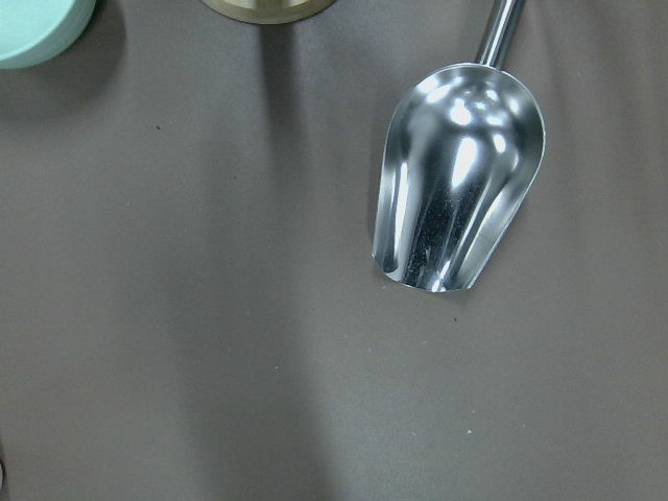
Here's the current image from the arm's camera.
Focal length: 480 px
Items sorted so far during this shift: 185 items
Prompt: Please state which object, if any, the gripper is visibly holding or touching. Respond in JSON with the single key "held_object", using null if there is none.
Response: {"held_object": null}

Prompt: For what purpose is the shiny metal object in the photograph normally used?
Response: Scooping loose dry goods or ice

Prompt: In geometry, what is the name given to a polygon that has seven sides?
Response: A heptagon

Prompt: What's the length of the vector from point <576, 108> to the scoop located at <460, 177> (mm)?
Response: 105 millimetres

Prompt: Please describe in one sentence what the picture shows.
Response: A shiny metal scoop lies on a plain grey surface, with a pale mint-green rounded object and a beige rounded object partly visible along the top edge.

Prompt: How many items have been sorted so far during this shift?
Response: 185 items

